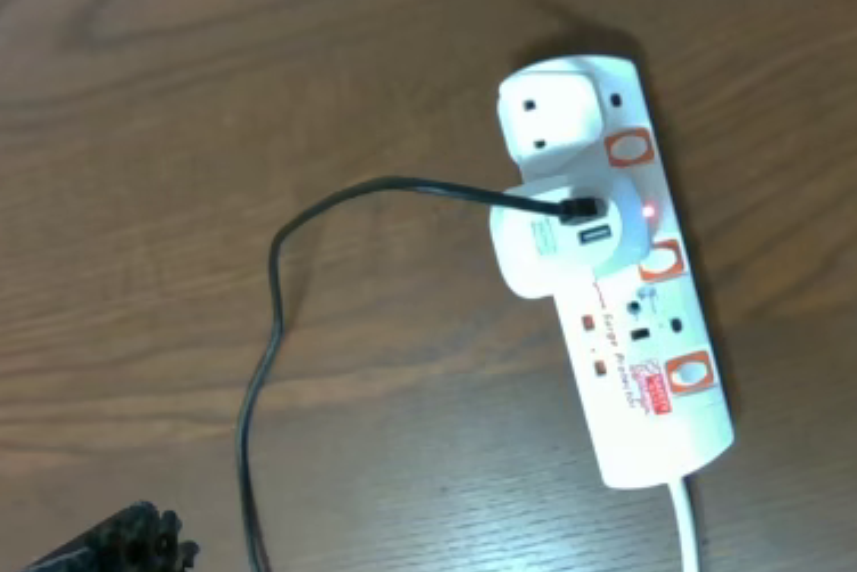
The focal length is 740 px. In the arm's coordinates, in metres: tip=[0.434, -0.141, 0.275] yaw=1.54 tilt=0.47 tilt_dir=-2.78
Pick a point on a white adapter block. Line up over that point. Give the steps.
White adapter block: pixel (616, 276)
Where the gripper would land: (624, 346)
Error right in the image ≈ -0.003 m
Error up in the image ≈ 0.033 m
Image right, in the arm's axes = (cos(yaw), sin(yaw)) = (cos(1.54), sin(1.54)) = (0.031, 1.000)
Image up, in the arm's axes = (-sin(yaw), cos(yaw)) = (-1.000, 0.031)
Move = error right · image right + error up · image up = -0.003 · (0.031, 1.000) + 0.033 · (-1.000, 0.031) = (-0.033, -0.002) m
Goal = tip + move = (0.434, -0.141) + (-0.033, -0.002) = (0.401, -0.143) m
Length of the move = √((-0.033)² + (-0.002)²) = 0.033 m
Already lined up (within 0.02 m)? 0.033 ≥ 0.02, so no
